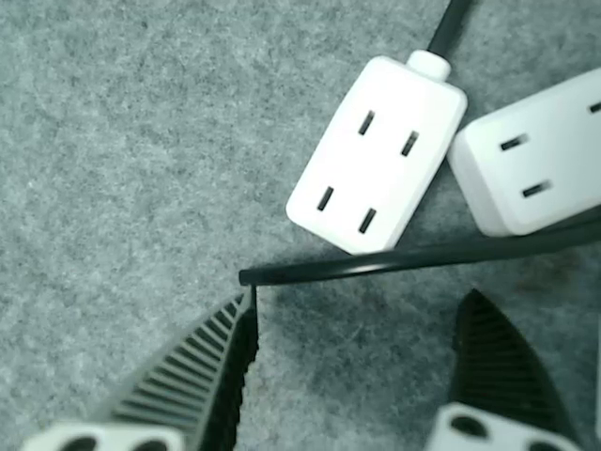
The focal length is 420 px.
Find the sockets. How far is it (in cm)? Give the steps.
Pixel: (376, 155)
Endpoints: (330, 242), (434, 54)
Apparent span = √((434 − 330)² + (242 − 54)²) = 215 px
Actual span ≈ 5.6 cm
Distance = focal length × actual span ÷ apparent span = 420 × 5.6 ÷ 215 = 10.9 cm
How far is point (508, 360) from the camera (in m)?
0.091
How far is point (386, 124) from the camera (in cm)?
10.6
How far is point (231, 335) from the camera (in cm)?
9.8
